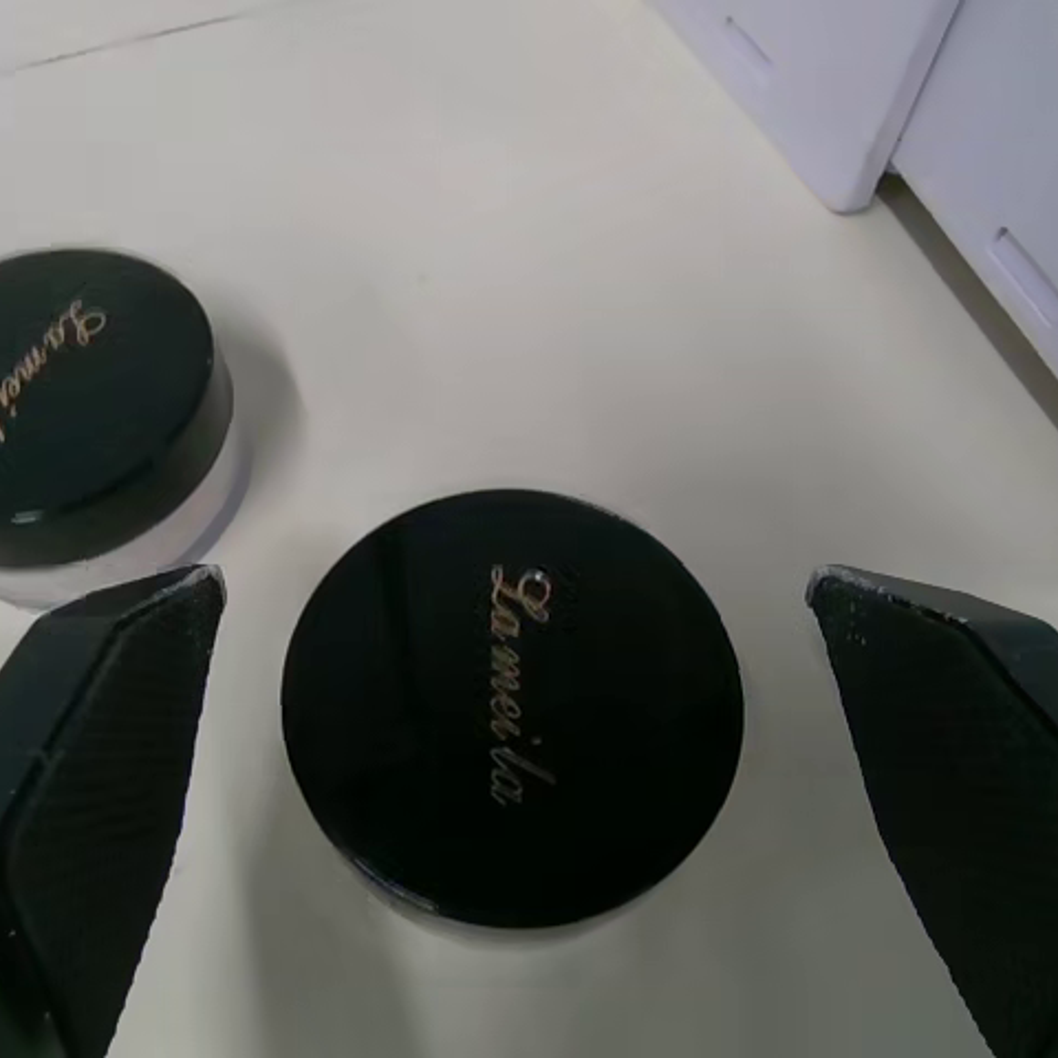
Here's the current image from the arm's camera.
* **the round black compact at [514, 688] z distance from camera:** 9.6 cm.
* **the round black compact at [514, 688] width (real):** 5.1 cm.
